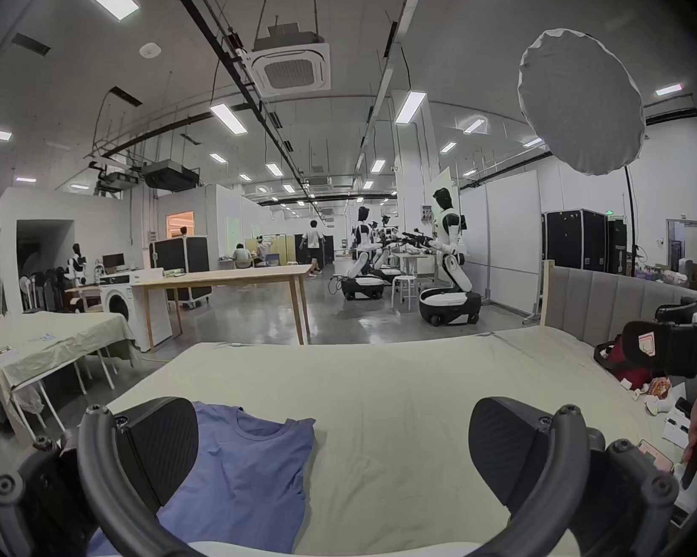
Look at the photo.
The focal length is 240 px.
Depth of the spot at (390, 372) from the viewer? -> About 0.85 m.
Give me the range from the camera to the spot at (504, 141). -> About 6.39 m.
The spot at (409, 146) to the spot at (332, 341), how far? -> About 5.47 m.
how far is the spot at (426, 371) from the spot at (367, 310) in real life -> About 2.58 m.
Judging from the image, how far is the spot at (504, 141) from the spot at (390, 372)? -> About 9.22 m.
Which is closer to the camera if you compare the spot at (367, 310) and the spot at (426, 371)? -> The spot at (426, 371).
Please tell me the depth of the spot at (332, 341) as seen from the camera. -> About 2.37 m.
